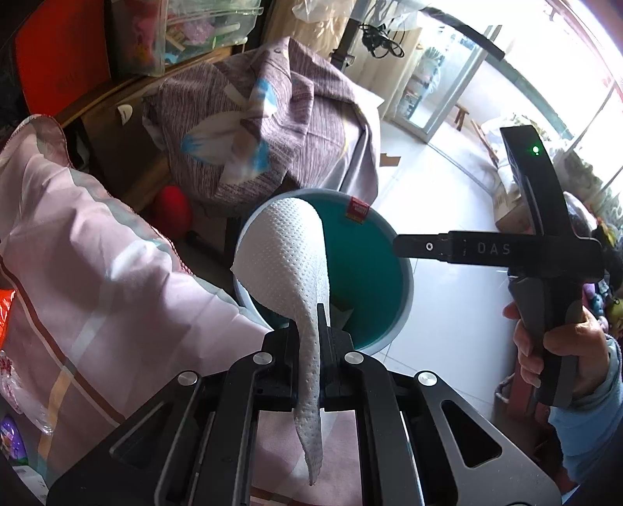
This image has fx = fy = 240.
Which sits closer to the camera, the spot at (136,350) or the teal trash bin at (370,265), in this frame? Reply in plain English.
Between the spot at (136,350) and the teal trash bin at (370,265), the one more in the foreground is the spot at (136,350).
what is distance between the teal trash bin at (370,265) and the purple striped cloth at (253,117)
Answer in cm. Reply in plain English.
In the real scene, the teal trash bin at (370,265) and the purple striped cloth at (253,117) are separated by 27.9 cm, point to point.
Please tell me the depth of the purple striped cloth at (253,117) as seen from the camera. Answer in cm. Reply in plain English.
Relative to the camera, the purple striped cloth at (253,117) sits at a depth of 25.7 cm.
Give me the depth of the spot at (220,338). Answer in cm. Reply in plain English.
Along the camera's viewing axis, the spot at (220,338) is 15.1 cm out.
